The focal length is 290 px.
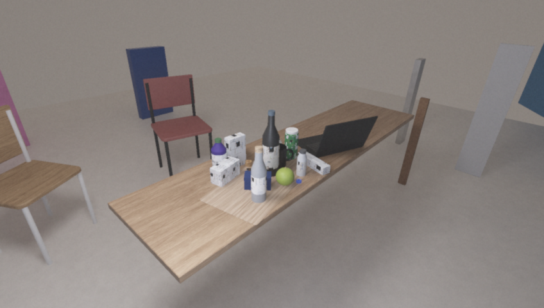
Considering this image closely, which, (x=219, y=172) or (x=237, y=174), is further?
(x=237, y=174)

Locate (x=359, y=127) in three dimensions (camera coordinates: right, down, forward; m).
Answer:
(0.444, -0.135, 1.480)

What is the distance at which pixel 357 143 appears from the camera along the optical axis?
1576 millimetres

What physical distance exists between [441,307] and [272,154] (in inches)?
50.49

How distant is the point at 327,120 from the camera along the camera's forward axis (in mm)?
1973

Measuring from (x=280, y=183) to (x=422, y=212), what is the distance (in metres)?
1.62

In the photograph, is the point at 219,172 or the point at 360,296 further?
the point at 360,296

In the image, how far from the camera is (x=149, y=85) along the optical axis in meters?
2.48

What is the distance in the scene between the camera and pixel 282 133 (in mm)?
1763

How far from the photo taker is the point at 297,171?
4.380ft

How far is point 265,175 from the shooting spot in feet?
3.65

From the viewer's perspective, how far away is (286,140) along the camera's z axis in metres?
1.43

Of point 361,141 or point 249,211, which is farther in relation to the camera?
point 361,141

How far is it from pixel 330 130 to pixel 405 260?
1.10 meters

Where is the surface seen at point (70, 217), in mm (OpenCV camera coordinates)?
(-1499, 469, 2168)

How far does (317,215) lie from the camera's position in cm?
225.7

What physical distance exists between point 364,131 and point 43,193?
182.9 cm

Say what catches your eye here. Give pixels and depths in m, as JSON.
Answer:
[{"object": "laptop", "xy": [339, 137], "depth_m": 1.460}, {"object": "bottle", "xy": [301, 163], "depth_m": 1.302}]
